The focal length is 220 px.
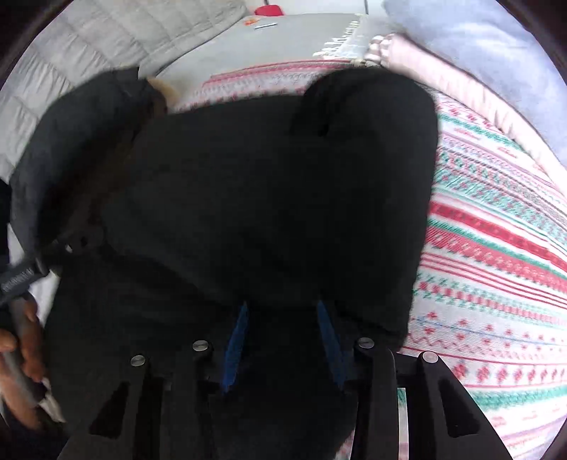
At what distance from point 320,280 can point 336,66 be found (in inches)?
13.84

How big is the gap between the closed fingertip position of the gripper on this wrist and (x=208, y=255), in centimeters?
5.8

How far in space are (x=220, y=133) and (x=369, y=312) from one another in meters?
0.164

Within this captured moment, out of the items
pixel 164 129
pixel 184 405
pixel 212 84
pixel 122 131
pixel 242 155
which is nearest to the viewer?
pixel 184 405

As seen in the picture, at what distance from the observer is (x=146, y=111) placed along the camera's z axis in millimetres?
272

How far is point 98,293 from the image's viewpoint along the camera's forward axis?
134 mm

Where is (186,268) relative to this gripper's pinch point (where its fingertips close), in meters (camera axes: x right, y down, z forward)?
(-0.064, -0.023, 0.002)

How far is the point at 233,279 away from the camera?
0.127 m

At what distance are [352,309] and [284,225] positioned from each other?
62 millimetres

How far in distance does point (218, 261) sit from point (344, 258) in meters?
0.075

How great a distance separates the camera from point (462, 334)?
0.112m

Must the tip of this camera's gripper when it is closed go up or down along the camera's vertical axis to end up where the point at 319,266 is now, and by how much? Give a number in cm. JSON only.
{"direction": "up", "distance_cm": 2.6}

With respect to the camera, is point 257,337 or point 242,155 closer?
point 257,337

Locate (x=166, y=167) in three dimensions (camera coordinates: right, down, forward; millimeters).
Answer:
(-101, -68, 158)

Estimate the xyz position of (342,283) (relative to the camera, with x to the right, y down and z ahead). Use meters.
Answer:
(0.032, 0.020, 0.116)

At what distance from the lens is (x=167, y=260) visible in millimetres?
135

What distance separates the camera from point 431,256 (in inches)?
5.61

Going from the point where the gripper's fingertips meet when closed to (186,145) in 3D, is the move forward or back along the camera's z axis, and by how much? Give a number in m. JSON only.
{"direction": "forward", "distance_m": 0.030}

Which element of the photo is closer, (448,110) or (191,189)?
(191,189)

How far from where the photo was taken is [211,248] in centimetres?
13.3

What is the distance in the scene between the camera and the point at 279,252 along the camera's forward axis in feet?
0.418

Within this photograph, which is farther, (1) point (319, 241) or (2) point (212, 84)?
(2) point (212, 84)

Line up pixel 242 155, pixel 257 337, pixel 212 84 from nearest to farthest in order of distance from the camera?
pixel 257 337 → pixel 242 155 → pixel 212 84

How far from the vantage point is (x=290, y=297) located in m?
0.120

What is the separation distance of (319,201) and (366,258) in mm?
42

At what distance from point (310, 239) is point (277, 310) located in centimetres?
4.5

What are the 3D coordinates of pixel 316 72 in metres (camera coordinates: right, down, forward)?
(0.051, -0.277, 0.261)
